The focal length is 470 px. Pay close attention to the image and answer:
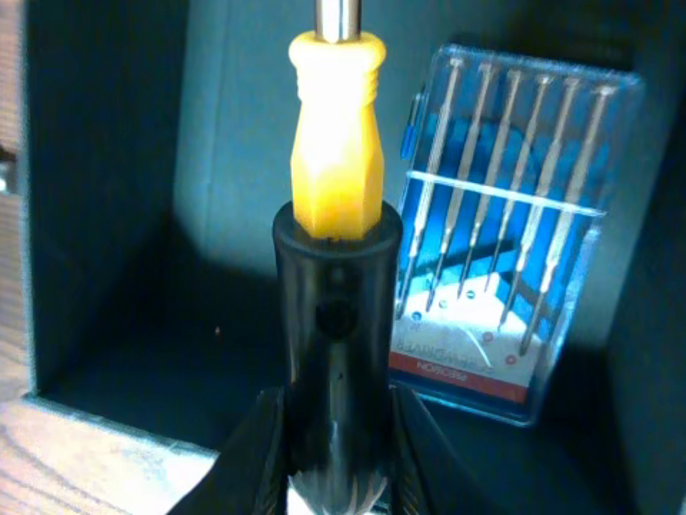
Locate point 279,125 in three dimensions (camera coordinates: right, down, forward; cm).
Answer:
(-2.7, -5.6, 19.5)

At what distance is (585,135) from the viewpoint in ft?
0.545

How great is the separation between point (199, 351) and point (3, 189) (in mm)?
127

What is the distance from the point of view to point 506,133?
6.74 inches

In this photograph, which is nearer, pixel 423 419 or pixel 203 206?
pixel 423 419

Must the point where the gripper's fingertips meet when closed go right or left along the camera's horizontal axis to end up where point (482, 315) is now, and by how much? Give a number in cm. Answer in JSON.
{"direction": "right", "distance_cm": 5.8}

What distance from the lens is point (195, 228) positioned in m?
0.214

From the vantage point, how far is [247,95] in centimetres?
19.5

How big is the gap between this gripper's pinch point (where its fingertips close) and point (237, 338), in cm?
13.3

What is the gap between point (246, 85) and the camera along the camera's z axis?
0.639 ft

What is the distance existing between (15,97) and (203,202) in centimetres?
11.1

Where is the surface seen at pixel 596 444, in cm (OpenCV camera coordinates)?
(9.1, 6.7, 16.7)

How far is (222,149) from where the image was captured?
0.666ft

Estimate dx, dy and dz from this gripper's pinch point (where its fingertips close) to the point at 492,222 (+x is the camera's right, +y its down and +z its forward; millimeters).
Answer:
(59, -48, 84)

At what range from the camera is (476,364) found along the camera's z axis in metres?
0.193

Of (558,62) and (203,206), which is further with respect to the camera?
(203,206)

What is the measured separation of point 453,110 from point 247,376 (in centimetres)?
13.1

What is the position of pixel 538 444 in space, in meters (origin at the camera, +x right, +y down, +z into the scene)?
(0.073, 0.069, 0.173)

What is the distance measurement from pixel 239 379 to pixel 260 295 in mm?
42

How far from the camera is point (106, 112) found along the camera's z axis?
162 millimetres

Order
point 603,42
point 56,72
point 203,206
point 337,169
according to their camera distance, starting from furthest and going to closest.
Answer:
1. point 203,206
2. point 603,42
3. point 56,72
4. point 337,169

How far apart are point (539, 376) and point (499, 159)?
0.289 feet

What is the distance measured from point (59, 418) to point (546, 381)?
25.3 cm

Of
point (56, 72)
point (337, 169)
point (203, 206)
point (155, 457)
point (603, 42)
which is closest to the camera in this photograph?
point (337, 169)

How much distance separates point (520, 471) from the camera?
15.7cm

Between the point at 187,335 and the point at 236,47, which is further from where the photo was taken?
the point at 187,335

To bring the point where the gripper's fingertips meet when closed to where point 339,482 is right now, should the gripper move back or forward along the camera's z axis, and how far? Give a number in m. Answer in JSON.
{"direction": "back", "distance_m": 0.031}
